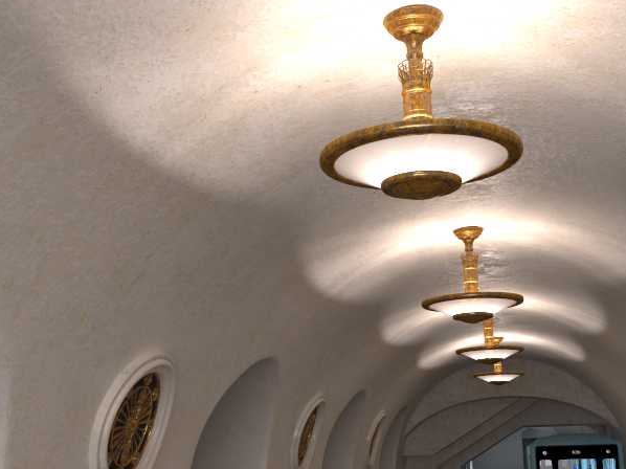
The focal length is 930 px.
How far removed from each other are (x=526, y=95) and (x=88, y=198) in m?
2.73

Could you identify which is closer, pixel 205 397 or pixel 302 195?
pixel 302 195

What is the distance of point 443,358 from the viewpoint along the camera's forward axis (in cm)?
1971

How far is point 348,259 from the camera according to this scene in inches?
365

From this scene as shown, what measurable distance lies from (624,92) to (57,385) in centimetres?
391

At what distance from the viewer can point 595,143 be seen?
21.0 ft

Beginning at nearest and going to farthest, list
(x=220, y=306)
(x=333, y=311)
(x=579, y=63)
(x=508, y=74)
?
(x=579, y=63) → (x=508, y=74) → (x=220, y=306) → (x=333, y=311)

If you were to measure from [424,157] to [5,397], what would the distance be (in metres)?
2.87

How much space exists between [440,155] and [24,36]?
191 centimetres

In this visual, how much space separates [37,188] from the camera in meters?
4.72

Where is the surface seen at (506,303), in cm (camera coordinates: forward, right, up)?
(905, 188, -67)

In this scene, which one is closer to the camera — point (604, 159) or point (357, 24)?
point (357, 24)

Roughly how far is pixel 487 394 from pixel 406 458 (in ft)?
10.4

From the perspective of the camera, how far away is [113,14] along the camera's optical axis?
406 centimetres

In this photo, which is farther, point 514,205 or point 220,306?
point 514,205

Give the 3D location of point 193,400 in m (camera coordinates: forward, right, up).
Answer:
(8.33, -1.09, -1.51)

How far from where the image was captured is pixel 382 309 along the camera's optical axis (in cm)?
1218

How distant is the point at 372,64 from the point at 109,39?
170 centimetres

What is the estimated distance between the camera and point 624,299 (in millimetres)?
10971

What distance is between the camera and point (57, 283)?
5.42m

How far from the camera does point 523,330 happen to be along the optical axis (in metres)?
17.3

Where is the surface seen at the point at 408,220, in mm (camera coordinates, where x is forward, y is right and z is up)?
(8758, 899, 129)

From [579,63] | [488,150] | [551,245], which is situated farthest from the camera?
[551,245]
